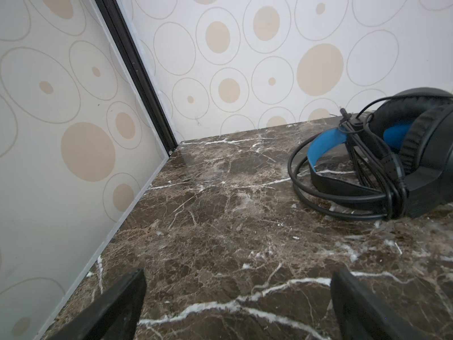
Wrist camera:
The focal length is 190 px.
- Checking alignment with the black headphones located at (x=430, y=143): does the arm go left or right?
= right
- Estimate depth: the black headphones located at (x=430, y=143). (in mm) Just the number.
= 191
- Determine the vertical component, in the gripper camera image, of the black headphones located at (x=430, y=143)'s offset from the gripper's pointing line. (in mm) Just the number. Positive means down.
= -24
